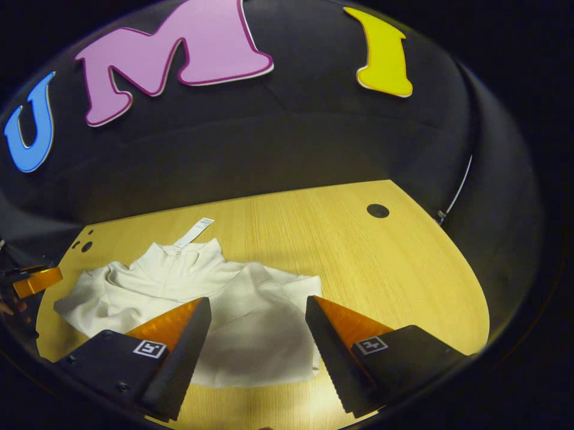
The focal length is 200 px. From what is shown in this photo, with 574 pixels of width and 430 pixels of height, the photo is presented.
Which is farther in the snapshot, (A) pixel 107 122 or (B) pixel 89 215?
(B) pixel 89 215

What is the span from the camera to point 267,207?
0.463 m

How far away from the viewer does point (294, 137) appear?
0.397m

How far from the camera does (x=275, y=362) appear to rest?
6.56 inches

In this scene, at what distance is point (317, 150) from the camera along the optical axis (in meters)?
0.435

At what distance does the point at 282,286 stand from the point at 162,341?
0.224 metres

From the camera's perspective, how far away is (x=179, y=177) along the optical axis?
0.403 m

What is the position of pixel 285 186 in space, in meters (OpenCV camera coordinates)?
(-0.003, -0.086, 0.505)

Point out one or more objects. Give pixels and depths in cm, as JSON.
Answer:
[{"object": "white garment", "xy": [244, 319], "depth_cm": 21.9}, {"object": "table", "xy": [350, 251], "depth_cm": 34.0}]

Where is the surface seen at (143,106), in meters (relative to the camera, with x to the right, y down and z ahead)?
(-0.266, -0.252, 0.239)

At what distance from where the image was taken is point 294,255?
1.116ft

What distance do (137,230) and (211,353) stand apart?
1.450 feet

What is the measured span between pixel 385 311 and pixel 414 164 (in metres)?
0.514

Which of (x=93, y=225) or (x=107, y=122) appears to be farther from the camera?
(x=93, y=225)

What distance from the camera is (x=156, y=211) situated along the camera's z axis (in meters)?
0.469

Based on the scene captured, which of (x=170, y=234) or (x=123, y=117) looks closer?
(x=123, y=117)

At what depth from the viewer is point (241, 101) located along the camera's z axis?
305mm

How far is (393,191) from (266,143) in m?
0.385
